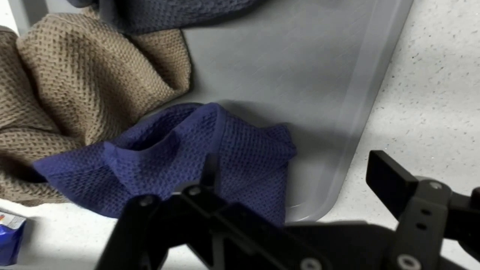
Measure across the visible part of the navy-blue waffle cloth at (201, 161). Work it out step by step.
Actual span ≈ 20.2 cm
Edge pixels: (55, 154), (287, 166)
Apparent span = √((287 − 55)² + (166 − 154)²) = 232 px
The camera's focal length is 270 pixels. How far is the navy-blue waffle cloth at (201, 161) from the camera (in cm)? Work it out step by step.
Depth = focal length × actual span ÷ apparent span = 270 × 20.2 ÷ 232 = 23.5 cm
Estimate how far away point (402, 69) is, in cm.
24.0
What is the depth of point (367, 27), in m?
0.22
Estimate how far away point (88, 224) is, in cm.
38.2
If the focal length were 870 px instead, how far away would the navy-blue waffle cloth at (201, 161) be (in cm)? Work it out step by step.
Depth = focal length × actual span ÷ apparent span = 870 × 20.2 ÷ 232 = 75.8 cm
